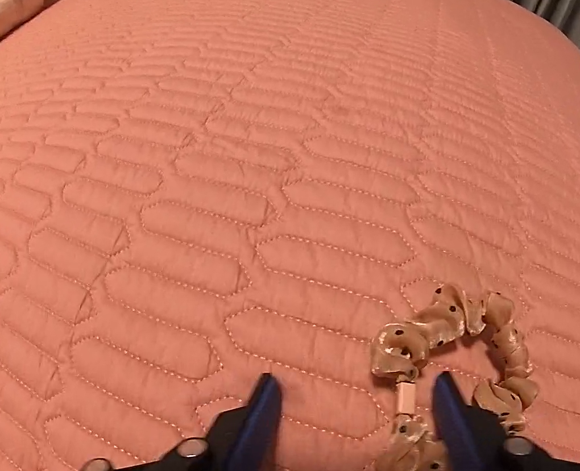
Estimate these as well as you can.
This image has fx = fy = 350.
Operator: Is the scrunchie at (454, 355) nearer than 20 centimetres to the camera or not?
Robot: Yes
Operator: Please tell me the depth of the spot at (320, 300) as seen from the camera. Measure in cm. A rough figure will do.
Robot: About 14 centimetres
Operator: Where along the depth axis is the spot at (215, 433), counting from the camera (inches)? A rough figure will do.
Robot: About 3 inches
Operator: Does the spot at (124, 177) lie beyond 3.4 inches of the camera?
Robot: Yes
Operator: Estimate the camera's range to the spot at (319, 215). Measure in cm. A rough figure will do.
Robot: About 17 centimetres
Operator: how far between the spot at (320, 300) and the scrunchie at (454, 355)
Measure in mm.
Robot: About 59 millimetres
